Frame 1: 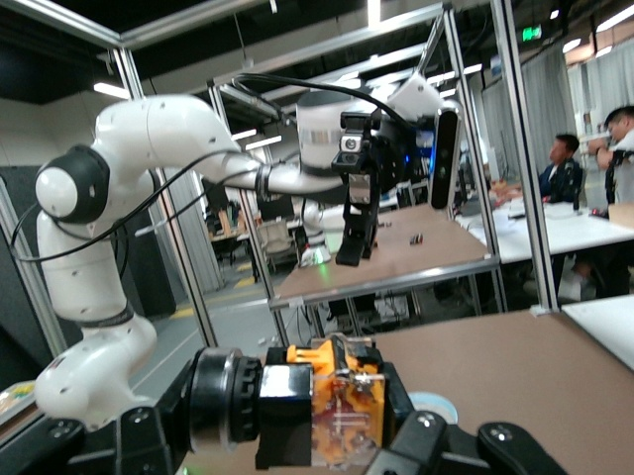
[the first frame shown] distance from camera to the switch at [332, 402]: 12.1 cm
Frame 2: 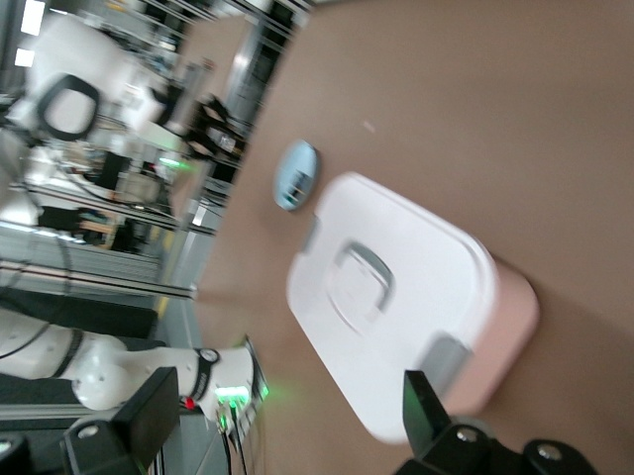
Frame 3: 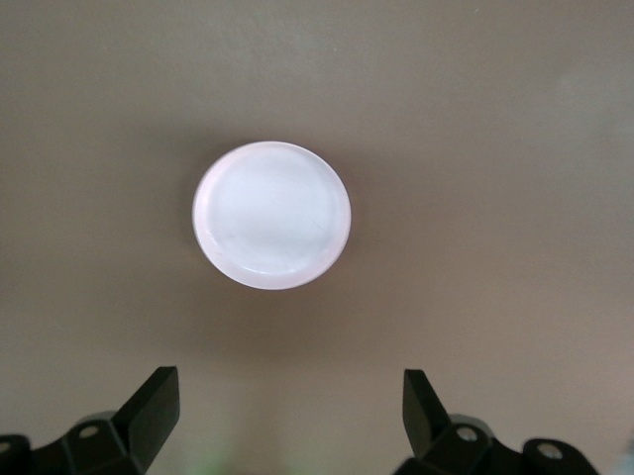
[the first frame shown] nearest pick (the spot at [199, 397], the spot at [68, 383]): the spot at [199, 397]
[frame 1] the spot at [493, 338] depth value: 110.8 cm
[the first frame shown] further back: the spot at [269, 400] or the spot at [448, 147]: the spot at [448, 147]
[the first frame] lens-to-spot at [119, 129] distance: 55.8 cm
